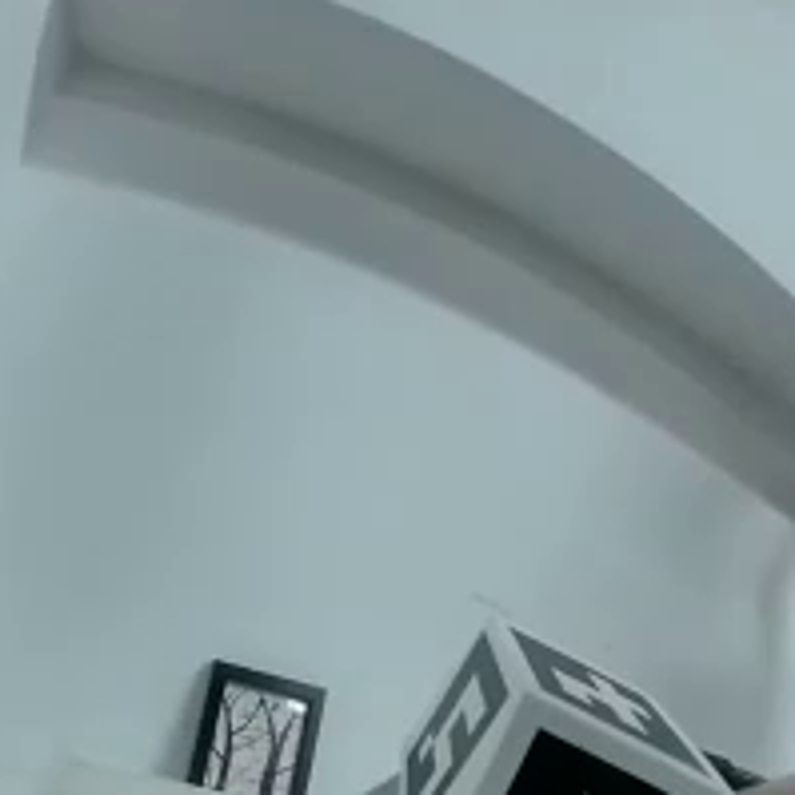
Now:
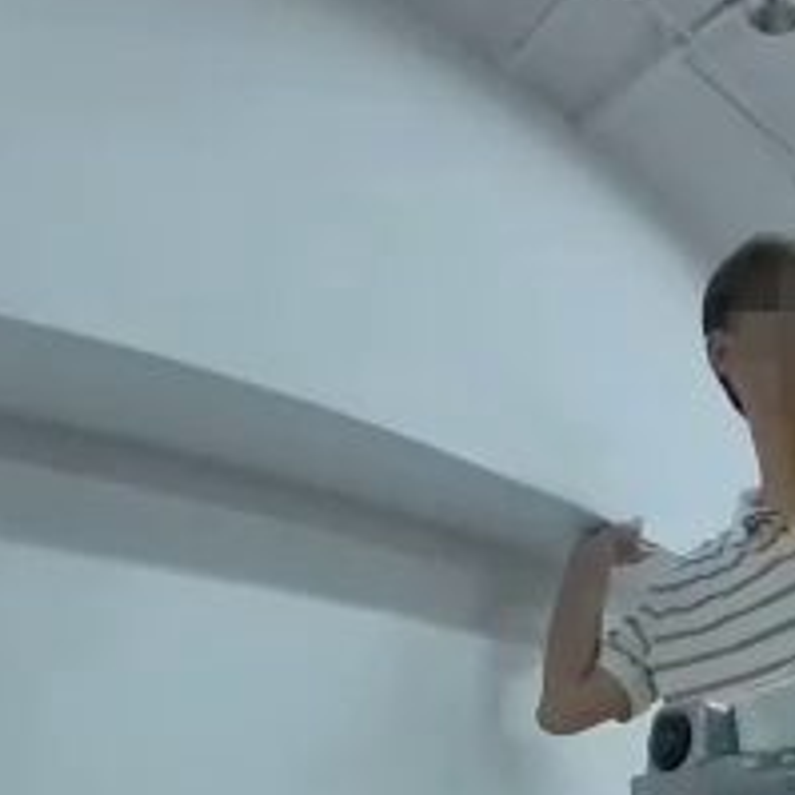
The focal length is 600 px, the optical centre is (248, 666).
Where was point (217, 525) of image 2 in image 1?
[527, 295]
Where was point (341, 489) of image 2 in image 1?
[650, 296]
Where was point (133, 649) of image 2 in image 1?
[431, 391]
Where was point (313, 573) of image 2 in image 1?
[609, 371]
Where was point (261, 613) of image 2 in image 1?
[555, 394]
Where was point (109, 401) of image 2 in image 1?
[450, 141]
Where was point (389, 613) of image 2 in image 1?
[670, 436]
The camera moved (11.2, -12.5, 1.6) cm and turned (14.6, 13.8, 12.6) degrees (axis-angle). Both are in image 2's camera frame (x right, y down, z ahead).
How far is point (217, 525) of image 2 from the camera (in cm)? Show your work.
In image 1: (527, 295)
Lens distortion: too large to triangulate
Estimated depth ≈ 70.5 cm
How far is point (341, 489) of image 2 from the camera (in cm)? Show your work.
In image 1: (650, 296)
Lens distortion: too large to triangulate
Estimated depth ≈ 77.0 cm
